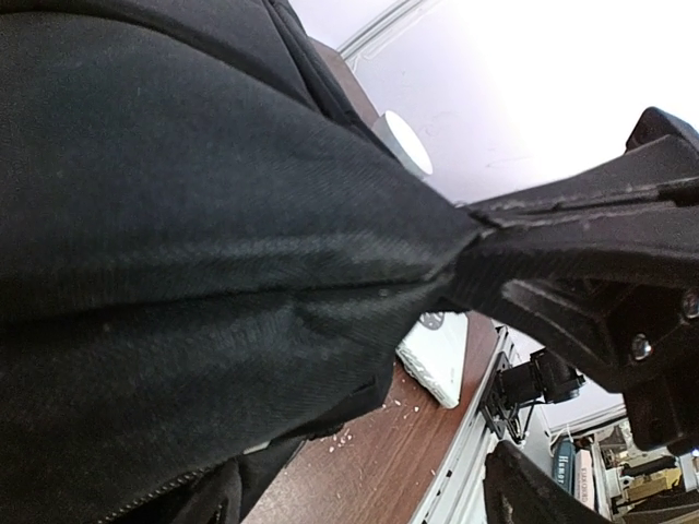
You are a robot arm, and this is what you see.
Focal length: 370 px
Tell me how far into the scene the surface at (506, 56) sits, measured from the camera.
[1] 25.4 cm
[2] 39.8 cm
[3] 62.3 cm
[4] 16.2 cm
3
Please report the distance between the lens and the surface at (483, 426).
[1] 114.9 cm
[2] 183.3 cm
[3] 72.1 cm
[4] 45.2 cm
4
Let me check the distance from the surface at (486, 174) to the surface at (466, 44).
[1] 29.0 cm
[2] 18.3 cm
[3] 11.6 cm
1
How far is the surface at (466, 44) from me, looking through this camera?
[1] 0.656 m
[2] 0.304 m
1
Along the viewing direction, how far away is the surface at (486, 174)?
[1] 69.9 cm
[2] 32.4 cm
1
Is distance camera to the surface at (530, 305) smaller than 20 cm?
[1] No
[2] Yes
2
